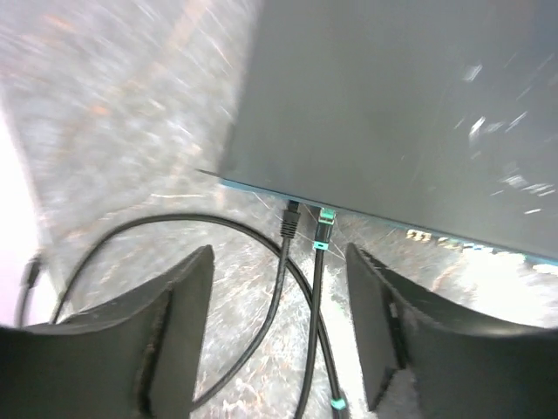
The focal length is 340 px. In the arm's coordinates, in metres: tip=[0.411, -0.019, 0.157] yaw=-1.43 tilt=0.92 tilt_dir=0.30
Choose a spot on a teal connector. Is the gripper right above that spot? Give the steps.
Teal connector: at (324, 225)
Spot straight below the gripper: (314, 238)
Offset right in the picture ≈ 0.008 m
Offset up in the picture ≈ 0.010 m
Picture right, in the arm's axes = (cos(yaw), sin(yaw)) = (cos(-1.43), sin(-1.43)) = (0.140, -0.990)
Picture up, in the arm's axes = (-sin(yaw), cos(yaw)) = (0.990, 0.140)
Move = offset right × picture right + offset up × picture up = 0.008 × (0.140, -0.990) + 0.010 × (0.990, 0.140) = (0.011, -0.007) m
New position = tip + move = (0.411, -0.019) + (0.011, -0.007) = (0.422, -0.026) m
Length of the move = √(0.011² + (-0.007)²) = 0.013 m
Lined up (within 0.02 m)? 0.013 < 0.02, so yes
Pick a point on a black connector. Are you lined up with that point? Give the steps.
Black connector: at (289, 216)
Spot straight below the gripper: (314, 238)
Offset right in the picture ≈ -0.020 m
Offset up in the picture ≈ 0.017 m
Picture right, in the arm's axes = (cos(yaw), sin(yaw)) = (cos(-1.43), sin(-1.43)) = (0.140, -0.990)
Picture up, in the arm's axes = (-sin(yaw), cos(yaw)) = (0.990, 0.140)
Move = offset right × picture right + offset up × picture up = -0.020 × (0.140, -0.990) + 0.017 × (0.990, 0.140) = (0.014, 0.022) m
New position = tip + move = (0.411, -0.019) + (0.014, 0.022) = (0.425, 0.003) m
Length of the move = √(0.014² + 0.022²) = 0.026 m
Lined up (within 0.02 m)? 0.026 ≥ 0.02, so no
